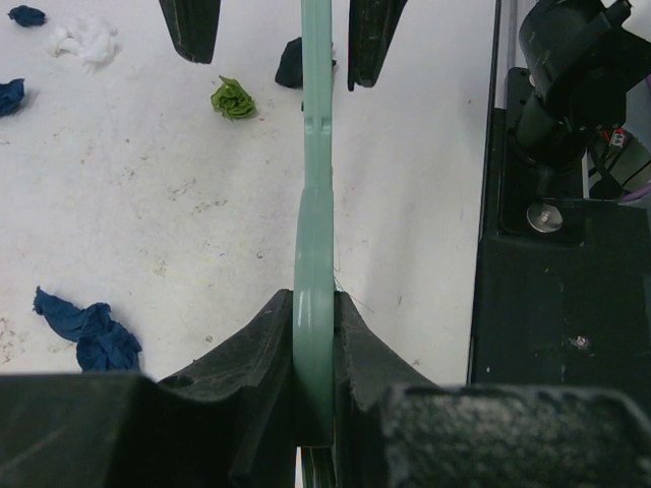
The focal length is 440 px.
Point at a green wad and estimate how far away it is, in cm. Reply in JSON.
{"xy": [232, 101], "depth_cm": 42.0}
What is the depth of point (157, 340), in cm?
33.4
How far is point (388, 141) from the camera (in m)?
0.42
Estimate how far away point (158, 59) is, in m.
0.47
